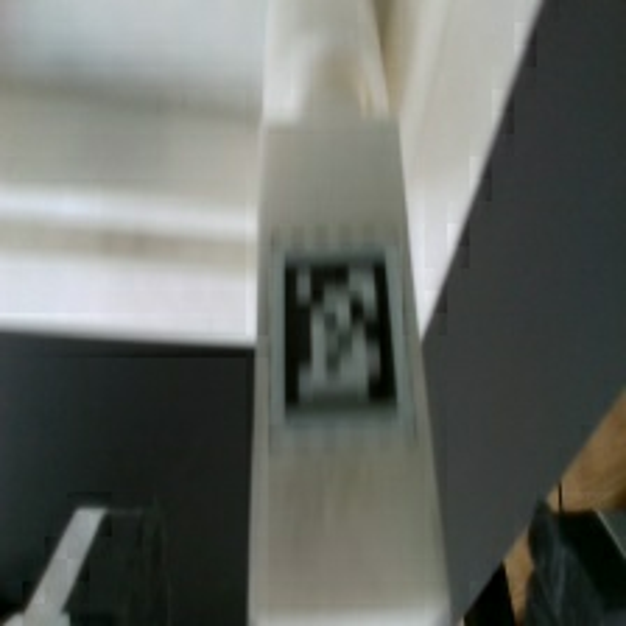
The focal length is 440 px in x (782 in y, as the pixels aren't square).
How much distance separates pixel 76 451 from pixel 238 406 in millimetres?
87

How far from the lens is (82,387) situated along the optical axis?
209 millimetres

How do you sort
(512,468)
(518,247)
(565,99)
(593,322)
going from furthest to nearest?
(512,468) → (593,322) → (518,247) → (565,99)

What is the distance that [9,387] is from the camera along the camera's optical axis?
204 mm

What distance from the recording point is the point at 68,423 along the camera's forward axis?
221 mm

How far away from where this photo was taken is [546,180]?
6.95 inches

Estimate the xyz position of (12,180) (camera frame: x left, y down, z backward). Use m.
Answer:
(0.096, -0.023, -0.140)

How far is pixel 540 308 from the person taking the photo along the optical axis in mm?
212

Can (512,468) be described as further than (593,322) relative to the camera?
Yes

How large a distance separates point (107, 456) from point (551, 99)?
22.9cm

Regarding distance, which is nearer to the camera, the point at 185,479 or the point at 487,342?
the point at 487,342

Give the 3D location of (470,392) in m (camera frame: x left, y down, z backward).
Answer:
(-0.083, 0.026, -0.240)

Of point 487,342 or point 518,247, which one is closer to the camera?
point 518,247

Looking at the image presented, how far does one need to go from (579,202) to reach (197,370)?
0.173 metres

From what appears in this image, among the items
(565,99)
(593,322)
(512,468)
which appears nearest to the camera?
(565,99)

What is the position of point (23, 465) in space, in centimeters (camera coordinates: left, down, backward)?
(15.6, 4.7, -23.5)

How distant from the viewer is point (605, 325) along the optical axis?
0.725ft

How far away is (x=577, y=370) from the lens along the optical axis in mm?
237

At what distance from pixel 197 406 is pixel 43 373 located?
0.224 ft

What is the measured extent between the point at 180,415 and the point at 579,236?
0.632 ft

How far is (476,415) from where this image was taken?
250 millimetres

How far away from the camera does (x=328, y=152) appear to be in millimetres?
109

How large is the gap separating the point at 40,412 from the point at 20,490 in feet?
0.172
